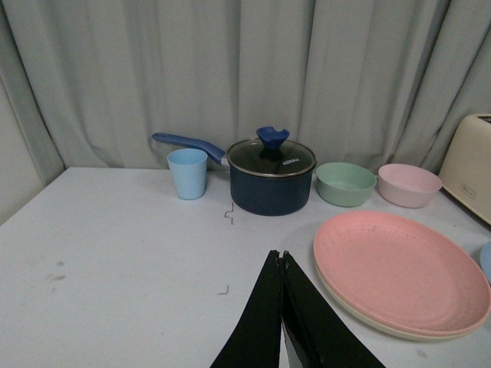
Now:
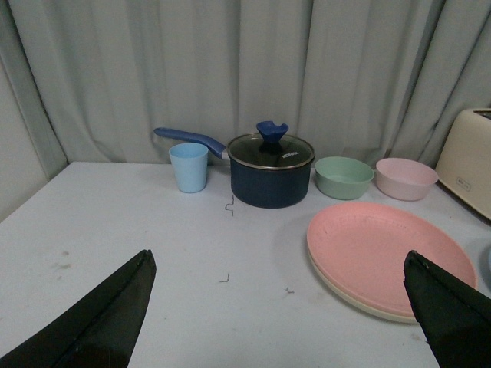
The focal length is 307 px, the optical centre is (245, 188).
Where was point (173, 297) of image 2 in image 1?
[171, 311]
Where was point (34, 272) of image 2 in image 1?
[27, 283]
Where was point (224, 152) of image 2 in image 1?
[223, 158]
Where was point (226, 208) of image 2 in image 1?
[226, 215]
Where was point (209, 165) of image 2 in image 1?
[208, 171]
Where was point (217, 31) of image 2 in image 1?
[217, 34]
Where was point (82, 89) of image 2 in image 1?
[79, 93]
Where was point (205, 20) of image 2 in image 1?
[204, 24]
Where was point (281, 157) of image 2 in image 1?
[282, 164]
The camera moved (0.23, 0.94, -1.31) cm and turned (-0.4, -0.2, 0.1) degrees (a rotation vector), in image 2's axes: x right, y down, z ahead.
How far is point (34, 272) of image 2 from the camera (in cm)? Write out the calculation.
In image 1: (27, 283)
Lens distortion: small
Corrected for the turn = (27, 283) rotated by (0.4, 0.2, -0.1) degrees = (29, 281)
Disparity in y = 281 - 272 = 9 px, too small to triangulate
Depth by eye ≈ 43.8 cm
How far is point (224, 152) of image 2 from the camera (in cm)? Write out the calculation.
In image 1: (223, 158)
Lens distortion: small
Corrected for the turn = (223, 158) rotated by (0.4, 0.2, -0.1) degrees = (224, 156)
Disparity in y = 156 - 152 = 4 px, too small to triangulate
Depth by eye ≈ 61.5 cm
